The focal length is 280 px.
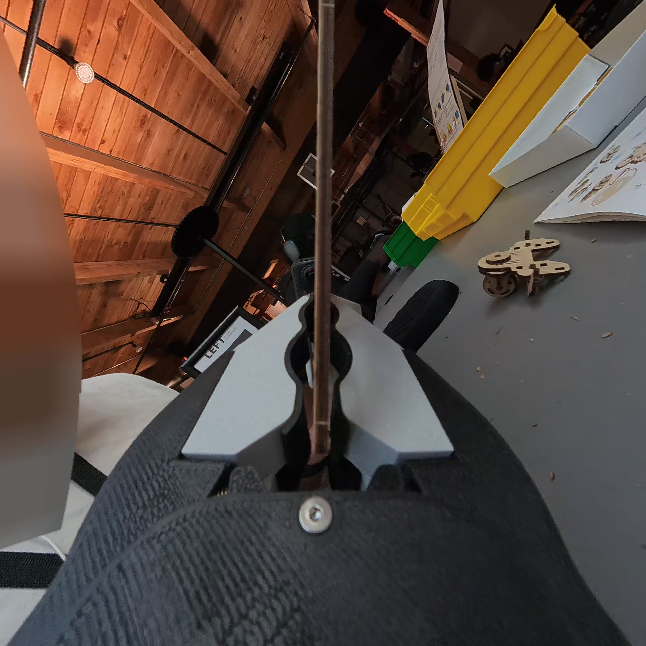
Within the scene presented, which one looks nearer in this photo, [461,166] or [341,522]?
[341,522]

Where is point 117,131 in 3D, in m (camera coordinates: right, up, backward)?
(-1.923, 1.787, -2.586)

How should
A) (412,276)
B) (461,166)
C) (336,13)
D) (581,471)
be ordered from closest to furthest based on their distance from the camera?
1. (581,471)
2. (461,166)
3. (412,276)
4. (336,13)

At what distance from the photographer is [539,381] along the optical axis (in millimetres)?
133

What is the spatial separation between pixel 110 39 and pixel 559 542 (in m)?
3.46

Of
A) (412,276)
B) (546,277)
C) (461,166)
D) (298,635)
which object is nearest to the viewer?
(298,635)

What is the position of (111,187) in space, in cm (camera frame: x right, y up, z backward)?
(-220.6, 141.8, -289.5)

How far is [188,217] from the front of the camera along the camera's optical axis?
172.8 cm

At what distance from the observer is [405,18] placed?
4022mm

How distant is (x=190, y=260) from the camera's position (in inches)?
165.62

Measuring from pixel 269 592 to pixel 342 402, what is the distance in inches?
1.62

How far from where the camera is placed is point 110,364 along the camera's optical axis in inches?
188.13

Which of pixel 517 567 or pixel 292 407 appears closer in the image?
pixel 517 567

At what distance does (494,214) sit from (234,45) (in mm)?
4110

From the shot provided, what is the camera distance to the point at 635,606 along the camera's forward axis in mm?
67

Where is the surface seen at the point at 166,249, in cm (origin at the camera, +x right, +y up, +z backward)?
(-240.6, 113.3, -428.0)

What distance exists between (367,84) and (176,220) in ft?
12.17

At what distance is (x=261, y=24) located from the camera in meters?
3.17

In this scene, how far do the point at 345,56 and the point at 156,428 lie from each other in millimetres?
6003

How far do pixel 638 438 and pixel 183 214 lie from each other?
4.81m

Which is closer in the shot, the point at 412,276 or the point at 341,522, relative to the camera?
the point at 341,522

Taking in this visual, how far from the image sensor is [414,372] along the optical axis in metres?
0.09

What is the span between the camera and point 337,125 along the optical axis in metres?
4.69
